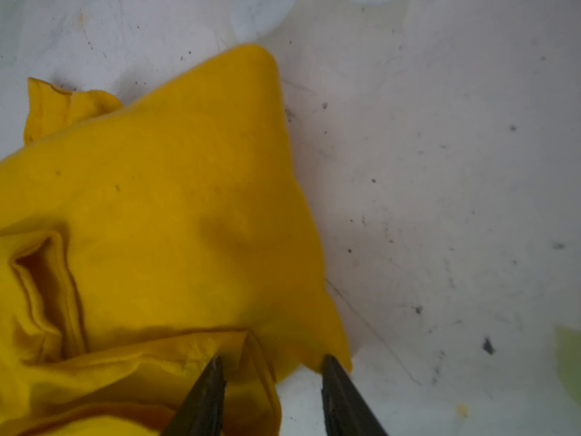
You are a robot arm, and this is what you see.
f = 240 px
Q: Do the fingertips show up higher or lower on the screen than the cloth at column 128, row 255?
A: Lower.
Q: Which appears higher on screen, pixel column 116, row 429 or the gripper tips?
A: The gripper tips.
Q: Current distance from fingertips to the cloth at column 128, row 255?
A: 7cm.
